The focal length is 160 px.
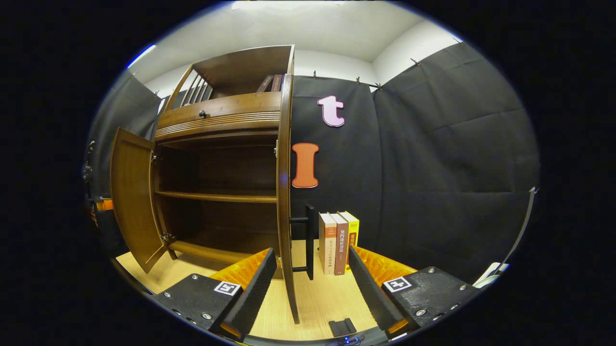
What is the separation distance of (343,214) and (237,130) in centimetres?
55.8

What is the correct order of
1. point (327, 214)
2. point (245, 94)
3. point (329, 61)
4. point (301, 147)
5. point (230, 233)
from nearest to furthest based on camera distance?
point (245, 94), point (327, 214), point (230, 233), point (301, 147), point (329, 61)

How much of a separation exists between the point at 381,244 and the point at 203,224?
50.57 inches

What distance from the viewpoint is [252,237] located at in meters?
0.744

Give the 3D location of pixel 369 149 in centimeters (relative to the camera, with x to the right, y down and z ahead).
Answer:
(44.0, -22.3, 104.3)

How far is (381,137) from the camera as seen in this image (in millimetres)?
1059

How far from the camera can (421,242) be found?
66.5cm

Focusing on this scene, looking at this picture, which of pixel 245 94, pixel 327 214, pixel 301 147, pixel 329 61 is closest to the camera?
pixel 245 94

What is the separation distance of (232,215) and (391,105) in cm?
140.1

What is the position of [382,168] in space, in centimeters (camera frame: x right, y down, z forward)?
(54.9, -6.9, 104.9)

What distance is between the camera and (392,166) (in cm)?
96.6

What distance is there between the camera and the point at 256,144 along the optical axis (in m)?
0.721

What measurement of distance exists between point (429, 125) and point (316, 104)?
806 millimetres

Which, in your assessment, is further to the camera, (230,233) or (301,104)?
(301,104)

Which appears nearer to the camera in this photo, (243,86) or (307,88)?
(243,86)

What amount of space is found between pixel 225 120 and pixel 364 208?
101.7cm

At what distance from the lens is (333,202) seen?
1029 millimetres

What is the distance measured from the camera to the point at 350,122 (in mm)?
1046

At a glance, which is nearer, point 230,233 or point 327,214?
point 327,214

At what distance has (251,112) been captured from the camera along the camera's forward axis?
43.4cm

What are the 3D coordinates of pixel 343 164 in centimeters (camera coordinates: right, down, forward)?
(23.7, -9.4, 103.5)

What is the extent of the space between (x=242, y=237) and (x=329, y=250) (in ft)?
1.639

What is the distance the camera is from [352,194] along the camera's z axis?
3.382ft
